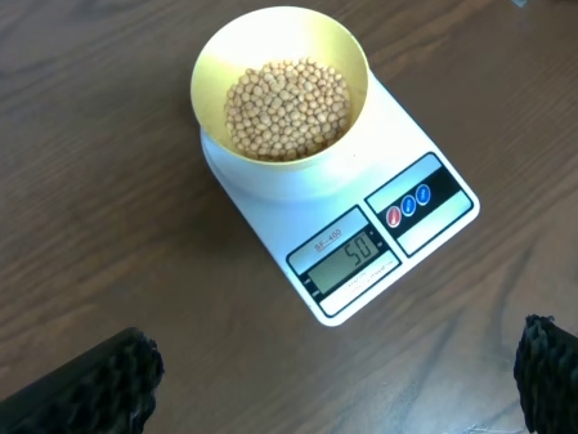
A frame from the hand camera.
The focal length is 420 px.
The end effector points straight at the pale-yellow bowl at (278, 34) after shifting 4.3 cm to the left and 4.9 cm up.
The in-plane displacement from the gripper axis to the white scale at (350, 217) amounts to 1.0 cm to the right and 7.5 cm down.
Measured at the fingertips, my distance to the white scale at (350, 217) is 21.9 cm.
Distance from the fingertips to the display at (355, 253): 21.4 cm.
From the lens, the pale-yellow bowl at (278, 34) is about 30.7 cm away.
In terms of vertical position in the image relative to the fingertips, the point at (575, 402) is further down.
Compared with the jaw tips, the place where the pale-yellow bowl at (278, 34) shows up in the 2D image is higher.
